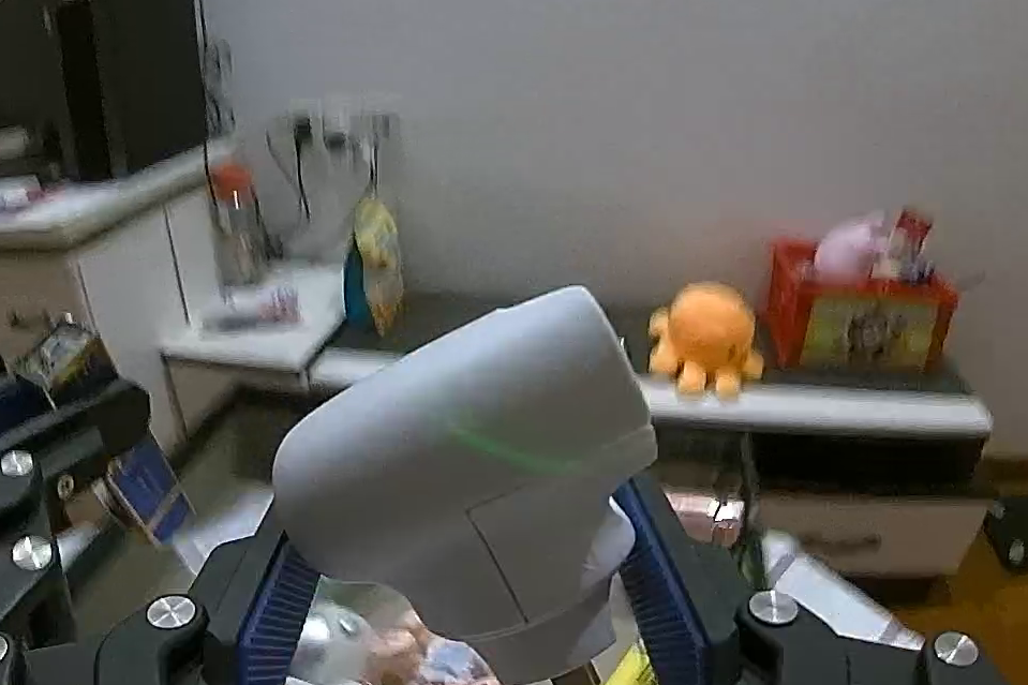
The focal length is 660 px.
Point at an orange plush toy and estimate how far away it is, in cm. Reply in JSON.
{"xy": [702, 336], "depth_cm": 97.3}
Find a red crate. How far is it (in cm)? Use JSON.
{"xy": [815, 322], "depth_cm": 100.1}
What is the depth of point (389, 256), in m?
1.224
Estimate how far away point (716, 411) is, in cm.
92.8
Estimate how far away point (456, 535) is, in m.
0.081
